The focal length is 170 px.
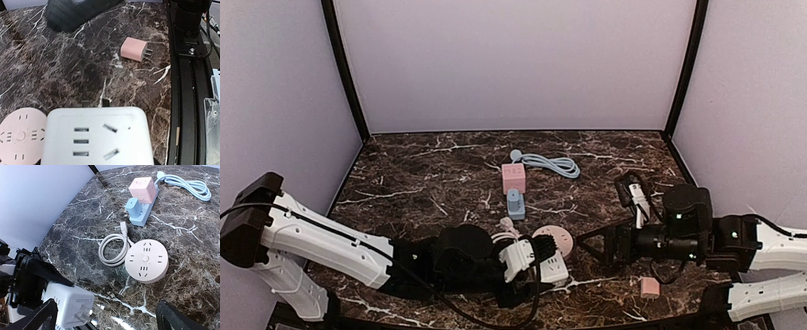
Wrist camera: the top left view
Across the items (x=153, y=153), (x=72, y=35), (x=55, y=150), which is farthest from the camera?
(x=72, y=35)

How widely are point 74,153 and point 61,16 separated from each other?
0.066m

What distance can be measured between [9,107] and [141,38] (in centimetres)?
31.6

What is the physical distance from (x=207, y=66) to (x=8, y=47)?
494 millimetres

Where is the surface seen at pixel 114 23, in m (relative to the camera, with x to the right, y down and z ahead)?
(0.012, -0.150, 0.422)

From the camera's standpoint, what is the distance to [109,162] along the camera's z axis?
0.239 ft

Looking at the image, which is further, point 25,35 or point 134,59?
point 25,35

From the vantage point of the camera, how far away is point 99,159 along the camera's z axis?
7.4cm

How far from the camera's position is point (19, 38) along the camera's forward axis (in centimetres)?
43.2

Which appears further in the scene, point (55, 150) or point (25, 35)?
point (25, 35)

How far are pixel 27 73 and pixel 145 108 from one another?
9.97 inches

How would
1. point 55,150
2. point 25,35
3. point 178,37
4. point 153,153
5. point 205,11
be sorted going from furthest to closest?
point 25,35 → point 178,37 → point 205,11 → point 153,153 → point 55,150

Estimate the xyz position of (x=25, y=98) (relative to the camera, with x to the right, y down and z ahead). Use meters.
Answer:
(-0.161, 0.031, 0.302)

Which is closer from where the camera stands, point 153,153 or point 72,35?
point 153,153

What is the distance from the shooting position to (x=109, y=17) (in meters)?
0.443

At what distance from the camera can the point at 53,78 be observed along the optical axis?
326 millimetres

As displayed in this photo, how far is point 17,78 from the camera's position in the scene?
1.100 ft

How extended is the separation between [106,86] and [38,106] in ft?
0.419

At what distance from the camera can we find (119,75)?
31.5 cm

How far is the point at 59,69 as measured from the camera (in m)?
0.340

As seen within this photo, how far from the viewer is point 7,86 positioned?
32.5 centimetres

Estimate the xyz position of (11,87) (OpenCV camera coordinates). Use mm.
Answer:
(-207, 11, 321)

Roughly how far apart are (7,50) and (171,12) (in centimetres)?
46.3
